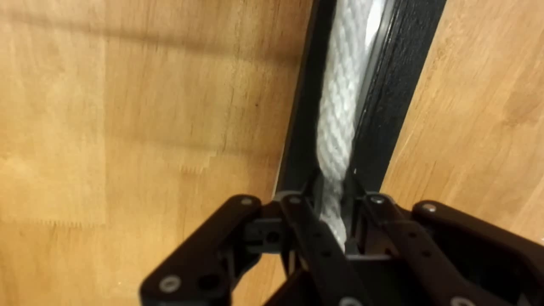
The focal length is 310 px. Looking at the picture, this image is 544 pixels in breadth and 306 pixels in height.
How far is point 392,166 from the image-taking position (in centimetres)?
26.9

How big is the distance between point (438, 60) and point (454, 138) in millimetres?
70

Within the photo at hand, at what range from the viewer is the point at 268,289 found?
11.6cm

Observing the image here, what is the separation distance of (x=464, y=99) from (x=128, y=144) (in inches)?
10.43

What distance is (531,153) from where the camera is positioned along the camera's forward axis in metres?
0.28

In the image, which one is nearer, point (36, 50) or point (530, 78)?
point (36, 50)

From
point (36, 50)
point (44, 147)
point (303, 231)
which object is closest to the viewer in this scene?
point (303, 231)

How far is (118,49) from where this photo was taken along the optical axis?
0.21 m

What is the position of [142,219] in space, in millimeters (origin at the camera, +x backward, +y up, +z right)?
(-262, -54, -110)

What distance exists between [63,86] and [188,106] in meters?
0.08

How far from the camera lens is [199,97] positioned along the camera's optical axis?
22.5cm

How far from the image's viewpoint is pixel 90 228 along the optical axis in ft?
0.85

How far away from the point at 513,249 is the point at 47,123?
0.883 ft

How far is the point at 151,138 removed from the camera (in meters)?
0.23

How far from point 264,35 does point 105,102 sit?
0.395 ft

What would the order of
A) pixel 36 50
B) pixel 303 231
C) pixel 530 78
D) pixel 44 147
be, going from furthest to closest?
pixel 530 78 > pixel 44 147 > pixel 36 50 > pixel 303 231

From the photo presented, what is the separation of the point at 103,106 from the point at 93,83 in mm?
16

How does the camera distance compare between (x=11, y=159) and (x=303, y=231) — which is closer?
(x=303, y=231)

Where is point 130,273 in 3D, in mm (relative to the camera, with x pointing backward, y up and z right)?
(-284, -108, -130)

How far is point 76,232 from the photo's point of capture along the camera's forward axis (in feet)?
0.85

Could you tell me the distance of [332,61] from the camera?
5.59 inches

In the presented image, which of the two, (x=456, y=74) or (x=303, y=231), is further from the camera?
(x=456, y=74)

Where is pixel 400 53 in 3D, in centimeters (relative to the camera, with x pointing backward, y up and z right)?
(-16.9, 5.5, 6.9)
